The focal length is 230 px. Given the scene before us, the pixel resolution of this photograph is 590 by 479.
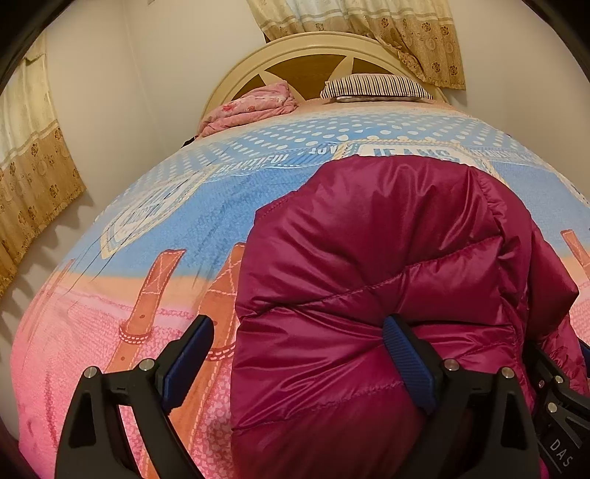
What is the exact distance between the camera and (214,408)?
0.123 m

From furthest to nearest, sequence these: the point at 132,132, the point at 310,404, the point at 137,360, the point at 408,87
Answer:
the point at 132,132
the point at 408,87
the point at 137,360
the point at 310,404

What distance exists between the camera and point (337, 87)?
0.981 meters

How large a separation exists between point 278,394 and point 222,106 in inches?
54.74

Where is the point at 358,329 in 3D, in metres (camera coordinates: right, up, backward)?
(0.030, -0.037, -0.104)

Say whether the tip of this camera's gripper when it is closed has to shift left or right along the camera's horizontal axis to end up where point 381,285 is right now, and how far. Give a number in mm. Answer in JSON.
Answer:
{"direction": "right", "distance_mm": 40}

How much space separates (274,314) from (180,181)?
0.543 metres

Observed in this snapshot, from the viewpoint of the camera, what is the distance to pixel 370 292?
10.3cm

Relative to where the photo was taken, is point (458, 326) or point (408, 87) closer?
point (458, 326)

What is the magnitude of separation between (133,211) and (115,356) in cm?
42.9

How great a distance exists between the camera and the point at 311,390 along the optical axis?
0.087 metres

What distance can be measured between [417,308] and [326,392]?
57mm

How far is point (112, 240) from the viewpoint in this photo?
1.224 ft

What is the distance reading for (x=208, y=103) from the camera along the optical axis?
54.08 inches

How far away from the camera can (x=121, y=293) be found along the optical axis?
23.4 cm

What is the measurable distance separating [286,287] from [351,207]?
1.88 inches

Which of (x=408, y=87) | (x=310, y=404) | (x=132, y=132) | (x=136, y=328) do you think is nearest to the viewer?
(x=310, y=404)

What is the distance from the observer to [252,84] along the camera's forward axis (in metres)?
1.255

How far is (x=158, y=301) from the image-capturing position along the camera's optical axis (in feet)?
0.693

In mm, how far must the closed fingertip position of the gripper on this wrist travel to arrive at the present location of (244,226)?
172

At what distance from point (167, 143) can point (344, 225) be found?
2229 mm

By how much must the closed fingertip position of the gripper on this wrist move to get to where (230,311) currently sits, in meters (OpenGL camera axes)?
(-0.057, -0.015, -0.056)

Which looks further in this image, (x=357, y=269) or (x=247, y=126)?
(x=247, y=126)

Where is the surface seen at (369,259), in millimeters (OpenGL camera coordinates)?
(33, -2, -99)

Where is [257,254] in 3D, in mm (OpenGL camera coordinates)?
(-20, 0, -116)

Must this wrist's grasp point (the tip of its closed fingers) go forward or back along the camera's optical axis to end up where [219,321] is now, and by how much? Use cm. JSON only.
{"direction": "forward", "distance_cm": 5.0}

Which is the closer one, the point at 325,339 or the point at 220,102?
the point at 325,339
